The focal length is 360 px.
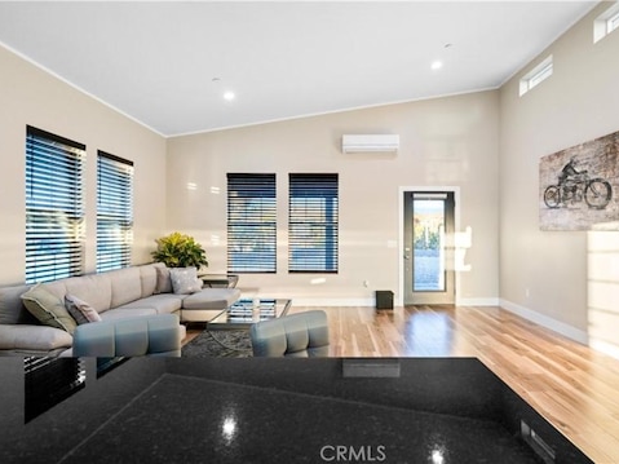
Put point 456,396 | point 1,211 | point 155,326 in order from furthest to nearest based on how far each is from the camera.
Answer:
point 1,211
point 155,326
point 456,396

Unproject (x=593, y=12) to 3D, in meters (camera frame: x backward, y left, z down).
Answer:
(-3.93, -3.24, -2.50)

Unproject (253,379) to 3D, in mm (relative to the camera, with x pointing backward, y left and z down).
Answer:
(-944, 143, 385)

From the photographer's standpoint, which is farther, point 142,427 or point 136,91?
point 136,91

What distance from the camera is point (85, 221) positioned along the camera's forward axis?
4532 millimetres

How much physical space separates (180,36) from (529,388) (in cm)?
451

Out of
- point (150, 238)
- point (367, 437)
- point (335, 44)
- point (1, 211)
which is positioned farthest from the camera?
point (150, 238)

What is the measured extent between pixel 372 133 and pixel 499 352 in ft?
13.4

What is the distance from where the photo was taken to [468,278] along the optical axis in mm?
6237

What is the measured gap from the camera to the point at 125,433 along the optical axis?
673mm

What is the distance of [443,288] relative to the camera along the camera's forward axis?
6350mm

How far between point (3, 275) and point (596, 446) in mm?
4828

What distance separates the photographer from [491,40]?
175 inches

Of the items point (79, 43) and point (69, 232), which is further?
point (69, 232)

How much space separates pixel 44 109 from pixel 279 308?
3.29 metres

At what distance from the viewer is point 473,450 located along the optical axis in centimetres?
60

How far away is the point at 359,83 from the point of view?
5.22 meters

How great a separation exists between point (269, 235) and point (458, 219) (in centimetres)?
338

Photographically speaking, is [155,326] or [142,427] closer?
[142,427]

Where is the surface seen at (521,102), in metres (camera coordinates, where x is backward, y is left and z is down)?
(-5.44, -3.32, -2.02)

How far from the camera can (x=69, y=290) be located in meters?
3.60

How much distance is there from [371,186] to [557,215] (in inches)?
113

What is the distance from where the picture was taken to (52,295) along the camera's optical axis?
10.5 feet
